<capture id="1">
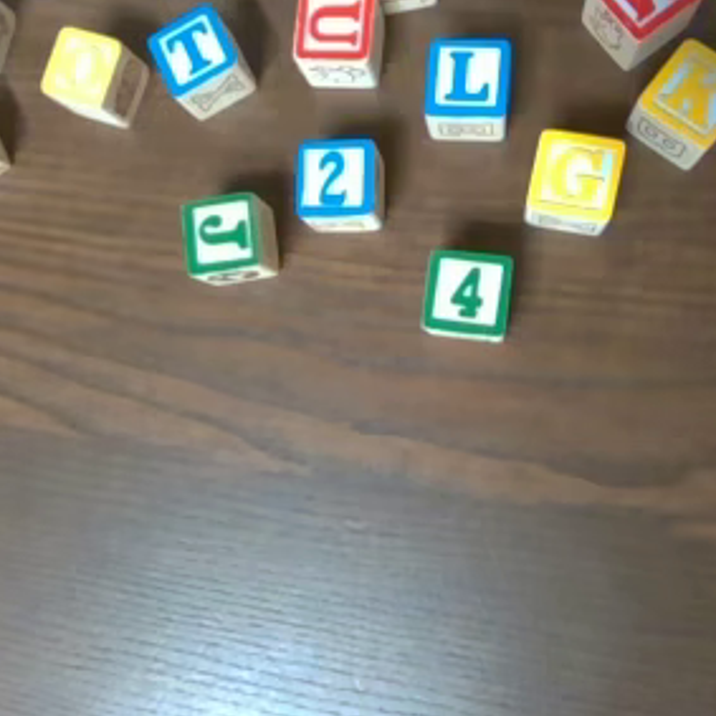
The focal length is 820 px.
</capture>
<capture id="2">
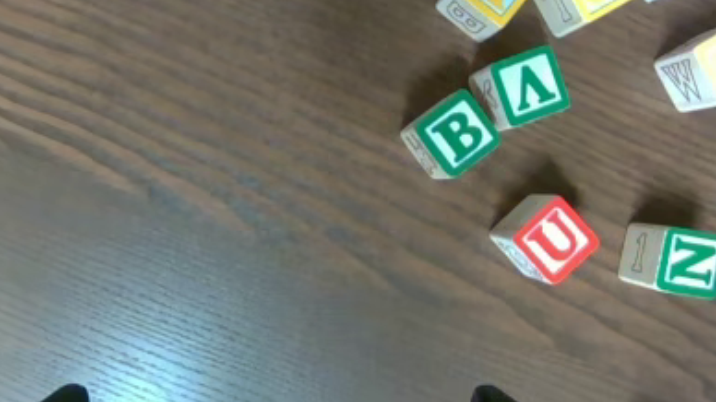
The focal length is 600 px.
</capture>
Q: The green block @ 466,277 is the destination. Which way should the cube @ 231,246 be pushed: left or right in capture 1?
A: right
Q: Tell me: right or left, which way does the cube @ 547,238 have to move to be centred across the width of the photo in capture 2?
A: left
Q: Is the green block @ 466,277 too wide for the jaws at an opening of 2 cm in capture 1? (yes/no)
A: yes
